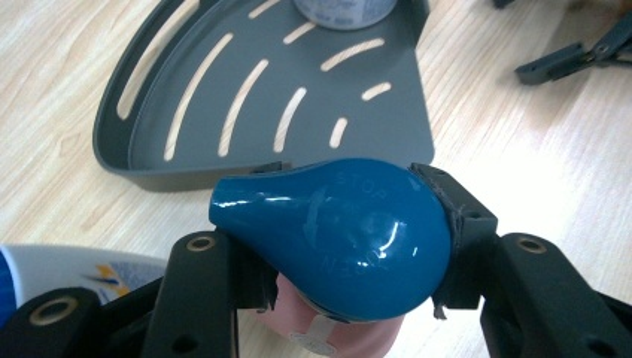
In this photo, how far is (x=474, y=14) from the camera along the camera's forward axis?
267mm

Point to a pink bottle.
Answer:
(351, 337)

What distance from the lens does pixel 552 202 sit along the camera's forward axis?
0.723 ft

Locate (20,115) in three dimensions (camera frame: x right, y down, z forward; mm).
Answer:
(-233, -50, 253)

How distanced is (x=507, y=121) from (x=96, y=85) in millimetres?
322

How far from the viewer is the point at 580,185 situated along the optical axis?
0.732 ft

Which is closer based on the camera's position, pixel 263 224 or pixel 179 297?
pixel 179 297

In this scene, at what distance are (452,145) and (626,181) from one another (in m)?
0.120

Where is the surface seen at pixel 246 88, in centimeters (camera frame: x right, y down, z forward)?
(-5.4, -7.0, 25.2)

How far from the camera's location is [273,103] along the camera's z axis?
0.811ft

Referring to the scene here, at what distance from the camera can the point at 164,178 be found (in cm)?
20.1

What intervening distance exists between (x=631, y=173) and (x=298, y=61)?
25.2 centimetres

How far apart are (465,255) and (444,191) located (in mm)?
19

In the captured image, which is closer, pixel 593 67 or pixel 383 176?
pixel 383 176

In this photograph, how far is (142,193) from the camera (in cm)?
23.1

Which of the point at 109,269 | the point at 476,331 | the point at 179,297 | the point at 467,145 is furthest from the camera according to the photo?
the point at 467,145

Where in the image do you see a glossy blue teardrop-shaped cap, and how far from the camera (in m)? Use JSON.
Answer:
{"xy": [336, 230], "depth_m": 0.074}

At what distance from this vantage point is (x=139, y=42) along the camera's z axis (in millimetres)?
223

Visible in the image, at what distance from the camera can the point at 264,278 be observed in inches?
3.35
